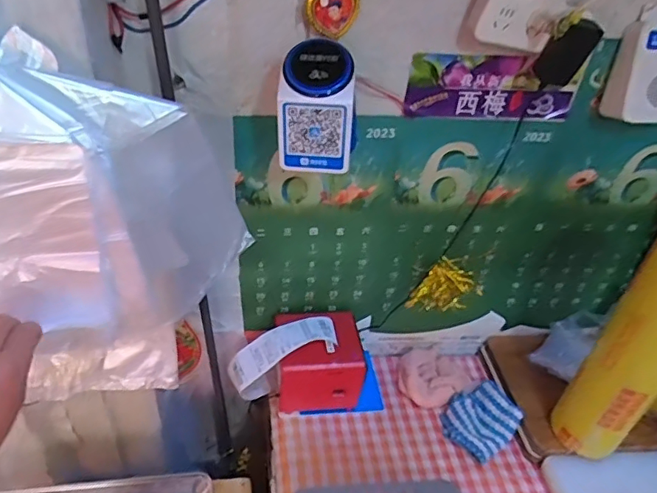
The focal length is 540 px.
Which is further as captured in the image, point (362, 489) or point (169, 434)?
point (169, 434)

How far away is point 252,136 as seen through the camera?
680 mm

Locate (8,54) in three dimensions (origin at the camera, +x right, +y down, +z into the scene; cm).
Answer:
(-26.5, -15.9, 42.8)

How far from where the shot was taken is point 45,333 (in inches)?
18.38

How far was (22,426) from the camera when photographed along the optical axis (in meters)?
0.752

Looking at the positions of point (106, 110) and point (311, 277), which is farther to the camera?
point (311, 277)

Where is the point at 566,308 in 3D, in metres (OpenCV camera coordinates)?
(0.403, 0.105, 0.946)

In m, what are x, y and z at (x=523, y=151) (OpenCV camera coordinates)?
(0.266, -0.130, 0.761)

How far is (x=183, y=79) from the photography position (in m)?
0.619

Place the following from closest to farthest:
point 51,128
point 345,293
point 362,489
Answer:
point 51,128
point 362,489
point 345,293

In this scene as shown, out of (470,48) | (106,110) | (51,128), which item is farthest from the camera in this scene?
(470,48)

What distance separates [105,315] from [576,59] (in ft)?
1.903

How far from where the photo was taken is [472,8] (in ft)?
2.027

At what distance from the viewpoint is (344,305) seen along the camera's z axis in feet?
2.852

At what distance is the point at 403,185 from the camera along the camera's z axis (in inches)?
29.88

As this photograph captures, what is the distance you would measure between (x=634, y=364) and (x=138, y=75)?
0.689 meters

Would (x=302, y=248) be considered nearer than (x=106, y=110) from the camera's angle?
No

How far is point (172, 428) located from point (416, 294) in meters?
0.523

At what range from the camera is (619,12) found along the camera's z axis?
673mm

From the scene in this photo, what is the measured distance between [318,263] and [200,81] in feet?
1.041

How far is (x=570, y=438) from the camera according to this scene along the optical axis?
0.790m

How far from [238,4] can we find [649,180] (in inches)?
25.21

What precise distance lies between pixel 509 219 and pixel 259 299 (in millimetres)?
397
